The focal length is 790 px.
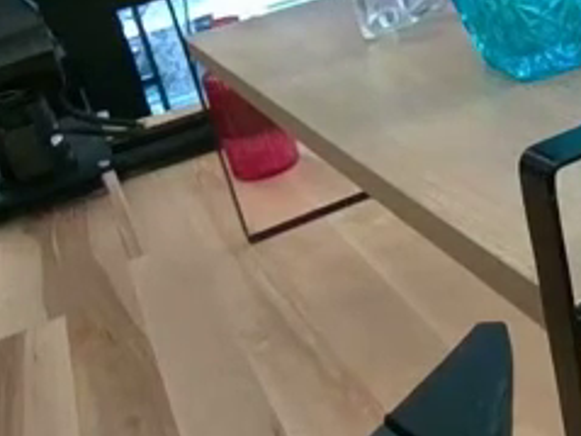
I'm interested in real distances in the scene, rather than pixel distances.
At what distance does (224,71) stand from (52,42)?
32.2 cm

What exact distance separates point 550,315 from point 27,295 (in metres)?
0.491

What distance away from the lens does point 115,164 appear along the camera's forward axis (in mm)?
763

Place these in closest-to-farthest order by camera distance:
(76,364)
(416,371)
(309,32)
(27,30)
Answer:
(416,371), (309,32), (76,364), (27,30)

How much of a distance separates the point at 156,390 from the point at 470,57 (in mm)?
244

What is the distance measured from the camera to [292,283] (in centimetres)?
50.5

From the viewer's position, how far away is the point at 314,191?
0.626 m

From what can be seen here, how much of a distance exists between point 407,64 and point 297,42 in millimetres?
101

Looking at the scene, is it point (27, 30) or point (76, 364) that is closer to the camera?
point (76, 364)

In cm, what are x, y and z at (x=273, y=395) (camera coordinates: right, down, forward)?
(-0.6, 8.9, 40.8)

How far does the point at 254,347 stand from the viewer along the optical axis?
45.2cm

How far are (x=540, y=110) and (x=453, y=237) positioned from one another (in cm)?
7.9

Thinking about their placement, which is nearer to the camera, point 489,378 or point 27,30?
point 489,378

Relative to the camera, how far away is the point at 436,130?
0.866 feet

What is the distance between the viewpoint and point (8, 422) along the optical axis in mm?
458

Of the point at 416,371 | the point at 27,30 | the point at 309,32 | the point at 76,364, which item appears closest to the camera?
the point at 416,371

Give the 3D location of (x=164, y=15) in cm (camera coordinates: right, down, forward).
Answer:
(-16.9, -28.5, 118.1)

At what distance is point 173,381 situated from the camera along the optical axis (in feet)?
1.464

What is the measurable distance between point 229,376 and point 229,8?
83.5cm

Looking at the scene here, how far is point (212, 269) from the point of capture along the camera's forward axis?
554mm

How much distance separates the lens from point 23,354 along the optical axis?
519 mm

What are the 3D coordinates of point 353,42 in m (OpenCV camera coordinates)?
(0.033, -0.089, 0.403)
